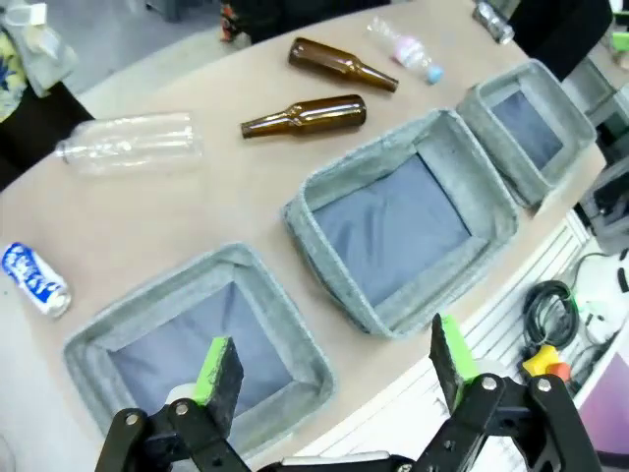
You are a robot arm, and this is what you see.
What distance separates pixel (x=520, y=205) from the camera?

Approx. 572 mm

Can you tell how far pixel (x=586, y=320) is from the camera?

Approx. 651 mm

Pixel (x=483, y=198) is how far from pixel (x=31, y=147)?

Approx. 866 mm

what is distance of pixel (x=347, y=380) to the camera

Approx. 459 mm

